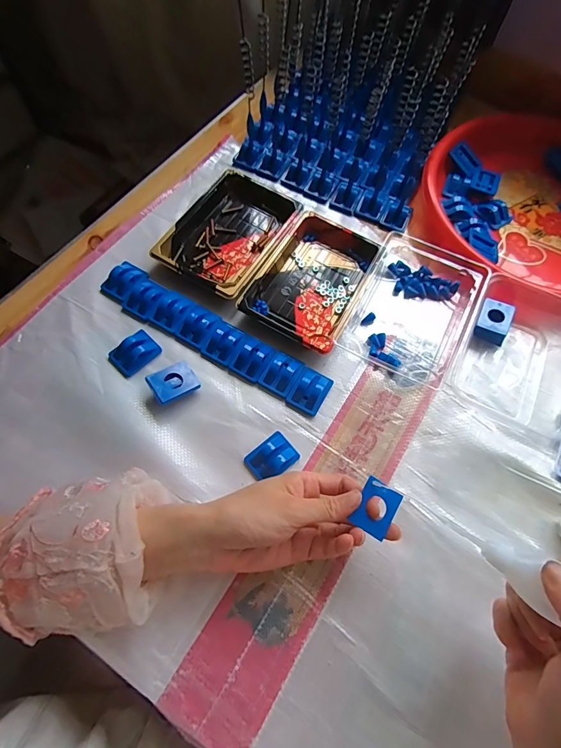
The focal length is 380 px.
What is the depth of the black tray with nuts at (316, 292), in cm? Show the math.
Opposite edges: (338, 225), (282, 334)
True span ≈ 13.9 cm
Span in the image = sqrt((338 - 282)^2 + (334 - 225)^2) = 123 px
Distance = focal length * true span / span in the image = 380 * 13.9 / 123 = 42.9 cm
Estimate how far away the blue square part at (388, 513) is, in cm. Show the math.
Opposite edges: (387, 486), (365, 532)
True span ≈ 4.1 cm
Span in the image = sqrt((387 - 365)^2 + (532 - 486)^2) = 51 px
Distance = focal length * true span / span in the image = 380 * 4.1 / 51 = 30.5 cm
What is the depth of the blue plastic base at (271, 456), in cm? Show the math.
Opposite edges: (252, 475), (290, 443)
True span ≈ 4.7 cm
Span in the image = sqrt((290 - 252)^2 + (475 - 443)^2) = 50 px
Distance = focal length * true span / span in the image = 380 * 4.7 / 50 = 35.7 cm
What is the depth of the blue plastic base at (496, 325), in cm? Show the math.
Opposite edges: (502, 302), (486, 342)
True span ≈ 4.7 cm
Span in the image = sqrt((502 - 486)^2 + (342 - 302)^2) = 43 px
Distance = focal length * true span / span in the image = 380 * 4.7 / 43 = 41.5 cm
